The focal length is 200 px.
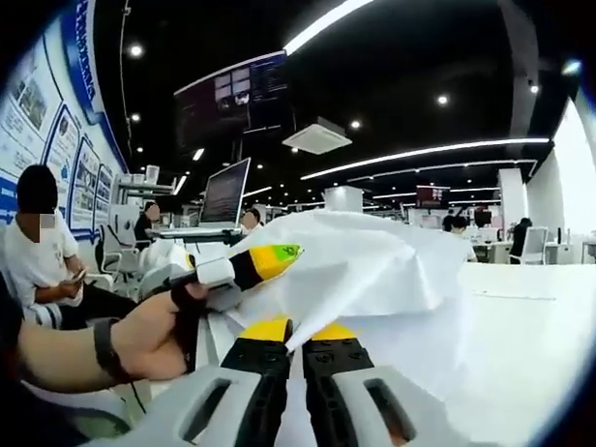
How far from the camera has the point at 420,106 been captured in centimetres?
241.8

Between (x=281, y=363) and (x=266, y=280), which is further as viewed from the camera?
(x=266, y=280)

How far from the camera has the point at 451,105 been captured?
2117mm

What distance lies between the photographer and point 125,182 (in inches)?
130.08

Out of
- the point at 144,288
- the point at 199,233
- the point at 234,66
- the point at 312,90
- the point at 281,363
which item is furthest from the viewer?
the point at 312,90

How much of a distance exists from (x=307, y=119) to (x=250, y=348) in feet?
11.939

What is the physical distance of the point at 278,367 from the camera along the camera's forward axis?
67mm

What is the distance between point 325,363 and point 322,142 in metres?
3.716

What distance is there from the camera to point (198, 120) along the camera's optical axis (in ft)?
2.449

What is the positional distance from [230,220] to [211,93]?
1.891ft

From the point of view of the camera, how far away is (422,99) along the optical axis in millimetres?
2227

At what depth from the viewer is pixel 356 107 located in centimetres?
279.8

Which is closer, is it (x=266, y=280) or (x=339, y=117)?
(x=266, y=280)

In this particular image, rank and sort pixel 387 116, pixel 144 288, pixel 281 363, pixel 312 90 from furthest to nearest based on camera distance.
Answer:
pixel 387 116, pixel 312 90, pixel 144 288, pixel 281 363

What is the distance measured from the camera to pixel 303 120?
3229mm

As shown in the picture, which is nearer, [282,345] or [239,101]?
[282,345]

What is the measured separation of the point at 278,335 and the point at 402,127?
4.009m

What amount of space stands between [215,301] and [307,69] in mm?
2801

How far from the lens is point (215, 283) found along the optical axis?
6.82 inches

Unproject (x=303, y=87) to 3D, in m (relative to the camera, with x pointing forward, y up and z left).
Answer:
(2.436, 1.937, -0.079)

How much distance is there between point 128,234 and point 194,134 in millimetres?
3457

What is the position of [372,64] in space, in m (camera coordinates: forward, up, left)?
(1.821, 1.975, -0.928)

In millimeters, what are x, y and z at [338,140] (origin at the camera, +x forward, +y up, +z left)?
(3319, 1450, -703)
